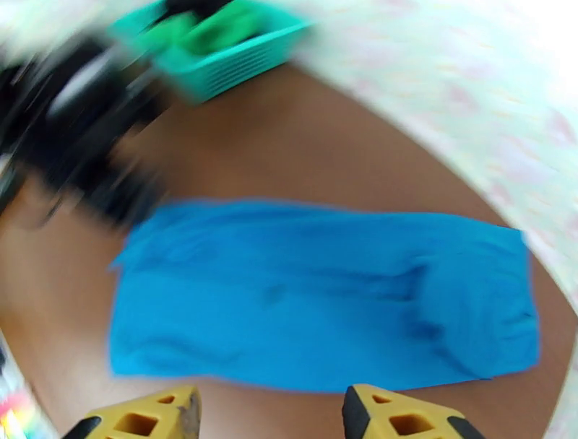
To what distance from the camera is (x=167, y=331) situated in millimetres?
307

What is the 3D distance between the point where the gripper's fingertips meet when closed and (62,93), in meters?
0.203

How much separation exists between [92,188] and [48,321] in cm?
21.1

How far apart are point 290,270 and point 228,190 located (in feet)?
0.422

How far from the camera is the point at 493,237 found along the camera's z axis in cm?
39.3

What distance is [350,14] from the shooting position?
40.0 cm

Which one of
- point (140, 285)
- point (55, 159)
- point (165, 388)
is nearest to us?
point (55, 159)

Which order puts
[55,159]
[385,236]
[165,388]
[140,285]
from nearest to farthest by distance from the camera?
[55,159] → [165,388] → [140,285] → [385,236]

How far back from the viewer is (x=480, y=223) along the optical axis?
0.399 meters

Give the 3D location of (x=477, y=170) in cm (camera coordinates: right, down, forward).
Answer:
(35.7, -12.7, 45.0)

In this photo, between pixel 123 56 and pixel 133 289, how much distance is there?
25.7 centimetres

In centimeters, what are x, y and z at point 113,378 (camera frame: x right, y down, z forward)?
(-19.1, 15.7, 27.8)

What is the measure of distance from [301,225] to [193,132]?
214 mm

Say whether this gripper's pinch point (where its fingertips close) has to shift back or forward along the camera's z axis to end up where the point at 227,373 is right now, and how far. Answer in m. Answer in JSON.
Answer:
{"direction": "forward", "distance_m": 0.207}

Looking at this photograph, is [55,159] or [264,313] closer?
[55,159]

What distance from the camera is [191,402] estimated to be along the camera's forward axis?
0.246 ft

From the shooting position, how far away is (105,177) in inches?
9.21

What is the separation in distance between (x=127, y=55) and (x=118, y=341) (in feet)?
0.952

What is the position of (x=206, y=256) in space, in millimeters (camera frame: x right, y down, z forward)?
(-86, 18, 344)

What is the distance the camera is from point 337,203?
1.282 ft

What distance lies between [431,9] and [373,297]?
1.414 ft

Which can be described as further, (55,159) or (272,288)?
(272,288)

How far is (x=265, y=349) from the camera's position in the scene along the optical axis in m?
0.309

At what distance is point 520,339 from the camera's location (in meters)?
0.334

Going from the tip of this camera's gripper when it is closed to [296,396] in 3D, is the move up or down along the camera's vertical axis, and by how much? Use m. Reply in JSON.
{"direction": "down", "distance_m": 0.117}

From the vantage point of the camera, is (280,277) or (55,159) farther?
(280,277)

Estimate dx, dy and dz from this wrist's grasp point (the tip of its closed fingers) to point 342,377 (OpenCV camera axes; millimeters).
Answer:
(65, 100, 214)
